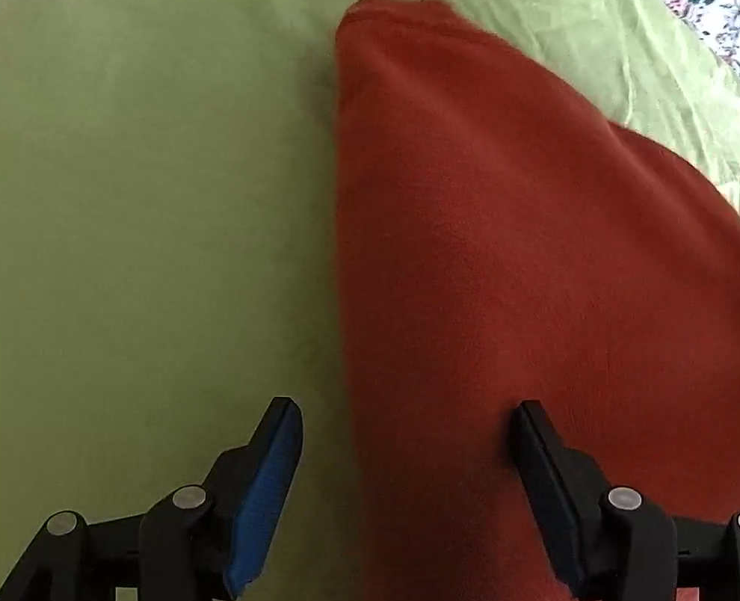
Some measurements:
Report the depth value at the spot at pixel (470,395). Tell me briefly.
Roughly 0.113 m from the viewpoint.
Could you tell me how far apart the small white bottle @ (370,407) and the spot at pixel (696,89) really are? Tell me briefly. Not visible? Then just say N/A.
N/A
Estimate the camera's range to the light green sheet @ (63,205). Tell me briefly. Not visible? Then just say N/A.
0.139 m or so.
